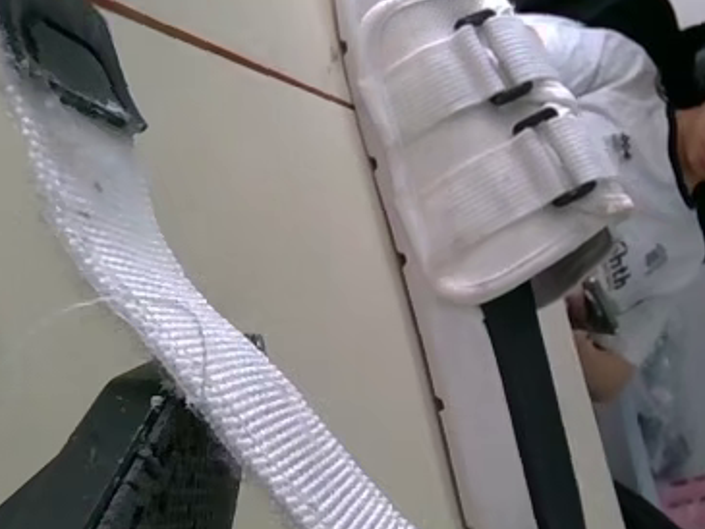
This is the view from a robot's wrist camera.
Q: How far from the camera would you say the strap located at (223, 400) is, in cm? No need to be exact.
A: 8
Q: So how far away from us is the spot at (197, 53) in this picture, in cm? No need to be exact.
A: 19
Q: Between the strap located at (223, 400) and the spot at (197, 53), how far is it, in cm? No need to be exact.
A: 13
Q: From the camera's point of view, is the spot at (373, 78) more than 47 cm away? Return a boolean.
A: false
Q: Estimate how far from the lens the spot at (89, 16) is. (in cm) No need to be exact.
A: 9
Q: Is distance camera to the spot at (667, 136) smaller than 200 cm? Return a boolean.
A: true
